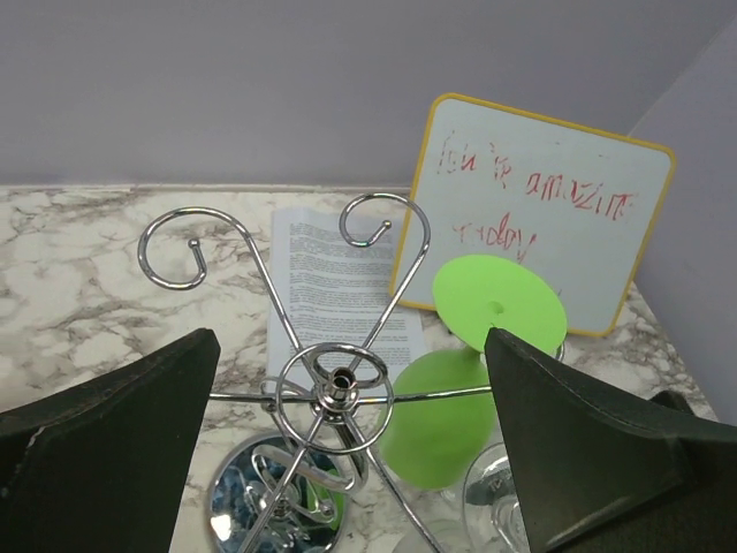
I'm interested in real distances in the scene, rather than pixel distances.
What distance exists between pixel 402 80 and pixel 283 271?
1.025ft

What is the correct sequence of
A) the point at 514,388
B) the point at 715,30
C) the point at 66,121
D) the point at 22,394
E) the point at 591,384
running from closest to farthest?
the point at 591,384, the point at 514,388, the point at 22,394, the point at 66,121, the point at 715,30

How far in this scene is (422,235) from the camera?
1.961 ft

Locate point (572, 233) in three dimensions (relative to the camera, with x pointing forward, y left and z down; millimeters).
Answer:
(621, -277, -67)

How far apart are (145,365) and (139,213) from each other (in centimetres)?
59.8

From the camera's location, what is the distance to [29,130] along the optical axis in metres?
0.556

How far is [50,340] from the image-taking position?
0.504 metres

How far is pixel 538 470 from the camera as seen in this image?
10.5cm

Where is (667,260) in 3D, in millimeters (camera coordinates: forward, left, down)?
(788, -520, -37)

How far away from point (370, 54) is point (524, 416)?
1.867ft

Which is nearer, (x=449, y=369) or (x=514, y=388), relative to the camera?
(x=514, y=388)

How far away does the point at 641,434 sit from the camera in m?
0.066

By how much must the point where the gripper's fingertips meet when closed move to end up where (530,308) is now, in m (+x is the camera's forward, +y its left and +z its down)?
(0.100, -0.094, -0.004)

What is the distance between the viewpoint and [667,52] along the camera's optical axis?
694 millimetres

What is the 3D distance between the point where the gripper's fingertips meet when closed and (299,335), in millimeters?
438

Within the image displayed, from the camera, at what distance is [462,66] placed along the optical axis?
62.7 cm

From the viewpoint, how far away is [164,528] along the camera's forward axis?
0.364ft

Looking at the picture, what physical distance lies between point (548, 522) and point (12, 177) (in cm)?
75.4

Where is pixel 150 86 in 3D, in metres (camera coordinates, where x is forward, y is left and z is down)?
(0.546, 0.271, -0.238)

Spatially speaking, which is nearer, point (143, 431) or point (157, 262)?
point (143, 431)

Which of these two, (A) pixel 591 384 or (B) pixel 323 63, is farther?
(B) pixel 323 63

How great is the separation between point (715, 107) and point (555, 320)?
68.9 centimetres

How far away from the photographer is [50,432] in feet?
0.235

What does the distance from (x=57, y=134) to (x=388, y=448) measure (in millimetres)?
569

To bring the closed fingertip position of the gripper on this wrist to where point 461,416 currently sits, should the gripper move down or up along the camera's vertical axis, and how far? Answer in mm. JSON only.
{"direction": "down", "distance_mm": 68}

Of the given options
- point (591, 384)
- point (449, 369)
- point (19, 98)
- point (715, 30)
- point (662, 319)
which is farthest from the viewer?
point (662, 319)

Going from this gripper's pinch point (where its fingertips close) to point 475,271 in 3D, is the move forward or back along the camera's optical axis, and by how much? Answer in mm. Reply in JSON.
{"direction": "forward", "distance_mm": 112}
